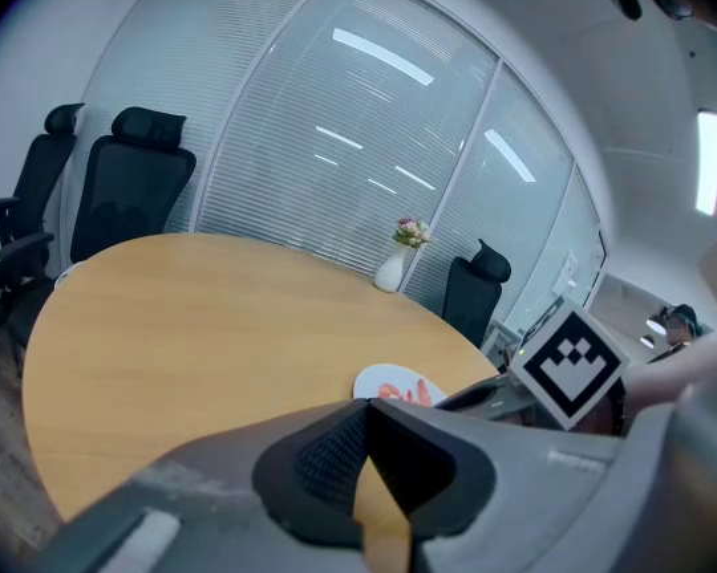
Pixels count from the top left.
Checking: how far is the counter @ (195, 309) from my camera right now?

From where the picture was taken, the counter @ (195, 309) is about 22.9 centimetres away.

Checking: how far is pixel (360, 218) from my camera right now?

From where the picture was taken, pixel (360, 218) is about 90.4 centimetres away.

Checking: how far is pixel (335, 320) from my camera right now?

From where the picture was taken, pixel (335, 320) is about 37.9 centimetres away.

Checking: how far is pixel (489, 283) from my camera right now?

From where the picture was taken, pixel (489, 283) is about 101.6 centimetres away.

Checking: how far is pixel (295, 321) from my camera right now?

From where the picture was taken, pixel (295, 321) is about 31.6 centimetres away.

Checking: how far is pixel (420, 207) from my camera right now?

From where the picture was taken, pixel (420, 207) is about 94.1 centimetres away.

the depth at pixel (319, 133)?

Relative to the camera, pixel (319, 133) sits at a depth of 73.3 centimetres.

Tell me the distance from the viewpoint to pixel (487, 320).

From the lens, pixel (487, 320) is about 106.4 centimetres away.

